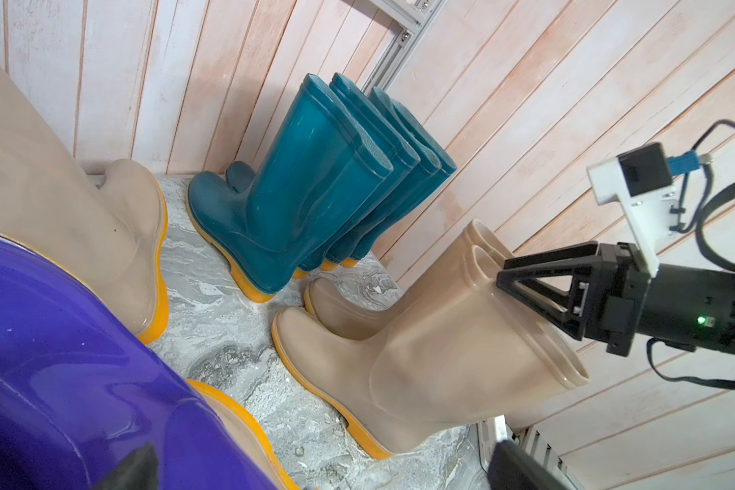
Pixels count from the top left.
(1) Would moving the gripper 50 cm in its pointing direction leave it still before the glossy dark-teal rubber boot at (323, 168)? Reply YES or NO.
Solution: NO
